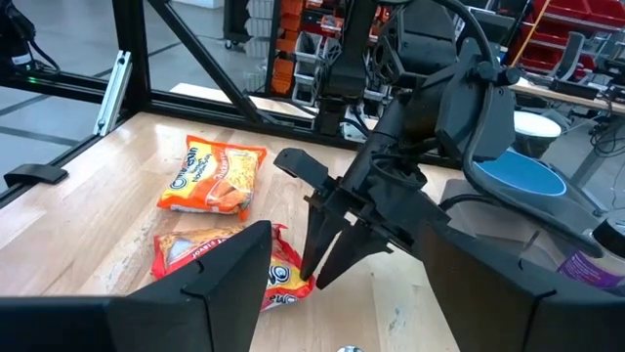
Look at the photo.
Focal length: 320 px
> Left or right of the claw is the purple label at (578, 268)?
Right.
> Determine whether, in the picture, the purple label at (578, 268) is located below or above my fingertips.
Below.
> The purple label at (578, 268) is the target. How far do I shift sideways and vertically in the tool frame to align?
280 mm to the right, then 158 mm down.
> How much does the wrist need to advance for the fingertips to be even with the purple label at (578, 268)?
~191 mm.
